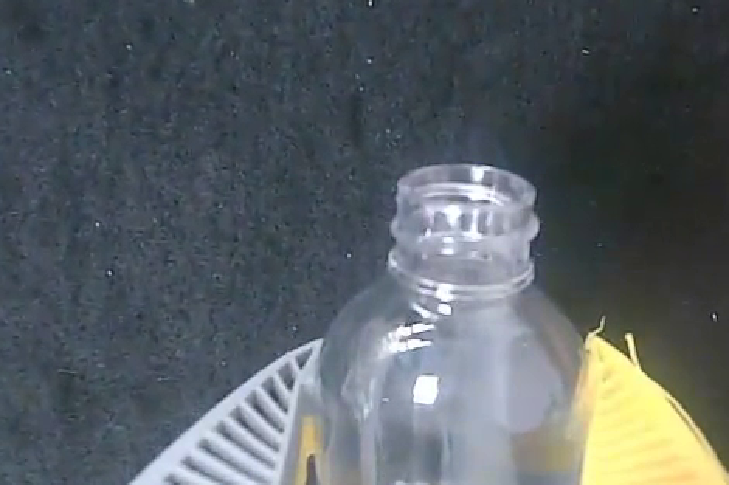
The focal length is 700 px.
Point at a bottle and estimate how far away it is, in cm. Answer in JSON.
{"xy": [452, 420], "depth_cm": 10.2}
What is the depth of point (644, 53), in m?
0.164
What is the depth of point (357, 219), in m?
0.172
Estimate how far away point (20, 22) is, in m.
0.163
